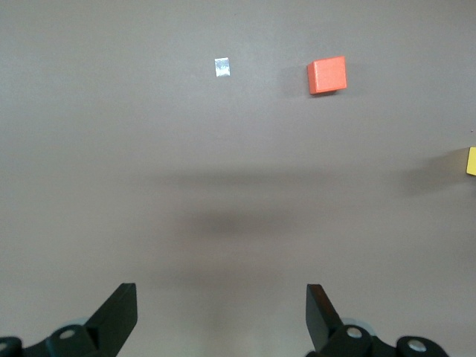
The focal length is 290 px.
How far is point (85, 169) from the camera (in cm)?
55.1
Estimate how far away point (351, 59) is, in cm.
49.8
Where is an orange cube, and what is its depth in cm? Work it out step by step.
Position in the image: (326, 74)
Edge pixels: (309, 78), (345, 72)
Size in pixels = √((345 - 309)² + (78 - 72)²) = 36 px
Physical size ≈ 5.8 cm
Depth = focal length × physical size / size in pixels = 290 × 5.8 / 36 = 46.7 cm
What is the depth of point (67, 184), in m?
0.559
